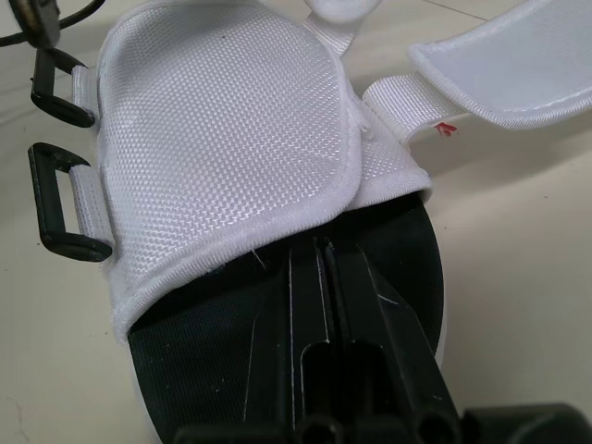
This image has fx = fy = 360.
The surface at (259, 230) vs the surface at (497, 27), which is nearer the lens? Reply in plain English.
The surface at (259, 230), I think.

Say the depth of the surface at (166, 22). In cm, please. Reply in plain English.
The surface at (166, 22) sits about 12.2 cm away.

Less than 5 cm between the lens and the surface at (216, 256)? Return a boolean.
False

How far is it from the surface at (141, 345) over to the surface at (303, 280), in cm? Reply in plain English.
roughly 5.0 cm

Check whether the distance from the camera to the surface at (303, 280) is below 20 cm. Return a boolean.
True

